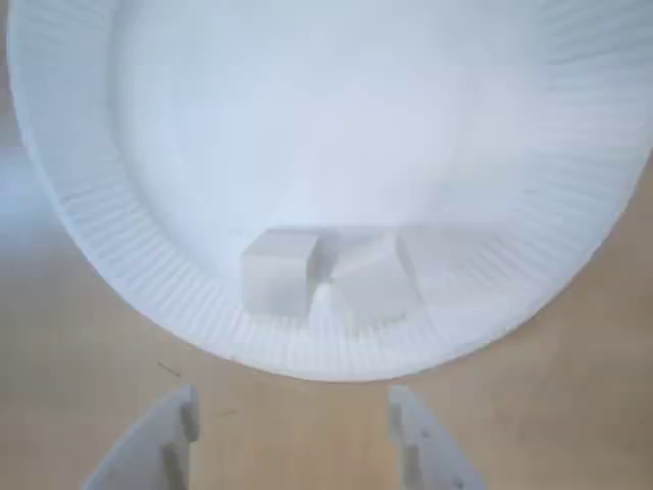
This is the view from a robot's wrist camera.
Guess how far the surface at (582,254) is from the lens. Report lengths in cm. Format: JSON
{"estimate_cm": 10.9}
